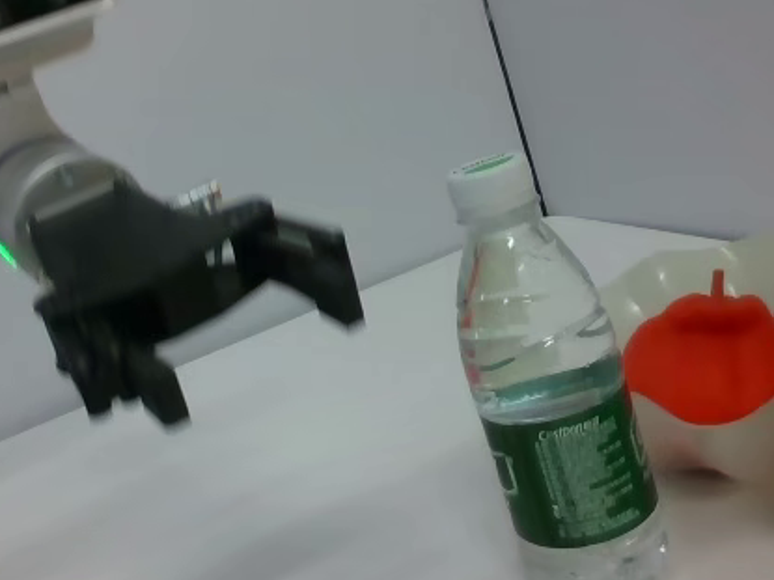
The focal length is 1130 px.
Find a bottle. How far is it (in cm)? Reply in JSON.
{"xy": [541, 359], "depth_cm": 42.4}
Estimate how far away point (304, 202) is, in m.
0.97
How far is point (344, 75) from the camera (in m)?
0.96
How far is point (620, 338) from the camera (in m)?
0.61
